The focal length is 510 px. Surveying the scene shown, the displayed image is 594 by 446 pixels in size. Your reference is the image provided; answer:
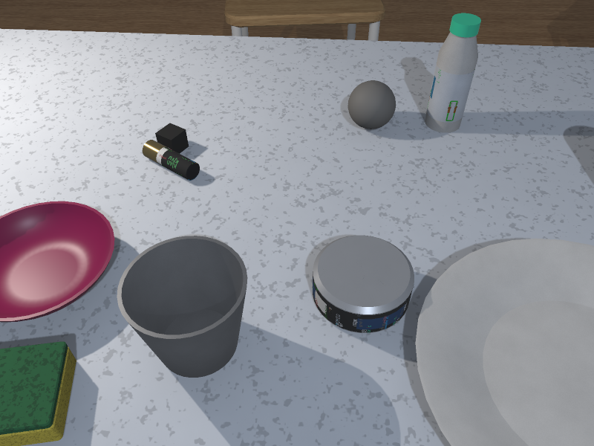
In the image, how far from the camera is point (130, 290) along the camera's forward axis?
375 mm

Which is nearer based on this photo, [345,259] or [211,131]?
[345,259]

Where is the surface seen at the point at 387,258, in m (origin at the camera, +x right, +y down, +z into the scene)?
(0.077, 0.030, 0.437)

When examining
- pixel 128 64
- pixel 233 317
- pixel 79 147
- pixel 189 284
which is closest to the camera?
pixel 233 317

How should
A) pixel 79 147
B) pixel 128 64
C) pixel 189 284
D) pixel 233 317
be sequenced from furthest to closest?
pixel 128 64 → pixel 79 147 → pixel 189 284 → pixel 233 317

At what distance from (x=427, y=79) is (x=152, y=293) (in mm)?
495

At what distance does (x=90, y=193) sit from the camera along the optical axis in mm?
549

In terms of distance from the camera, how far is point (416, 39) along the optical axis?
7.397ft

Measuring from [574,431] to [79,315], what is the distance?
0.397m

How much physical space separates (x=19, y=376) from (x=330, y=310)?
235 millimetres

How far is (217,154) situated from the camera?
1.948 feet

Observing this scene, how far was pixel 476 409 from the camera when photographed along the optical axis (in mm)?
369

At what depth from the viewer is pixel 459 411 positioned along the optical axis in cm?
36.3

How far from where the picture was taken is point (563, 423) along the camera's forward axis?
1.207 feet

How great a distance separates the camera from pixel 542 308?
43.7cm

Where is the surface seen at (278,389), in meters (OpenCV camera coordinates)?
(-0.014, 0.127, 0.391)

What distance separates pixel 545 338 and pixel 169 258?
30.9cm

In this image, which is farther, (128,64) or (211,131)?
(128,64)

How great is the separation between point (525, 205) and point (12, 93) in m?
0.659

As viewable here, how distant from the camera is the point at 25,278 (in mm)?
464

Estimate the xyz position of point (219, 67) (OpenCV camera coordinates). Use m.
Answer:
(-0.111, -0.223, 0.735)

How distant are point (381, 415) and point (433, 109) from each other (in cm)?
37.4

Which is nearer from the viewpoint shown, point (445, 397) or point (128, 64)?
point (445, 397)
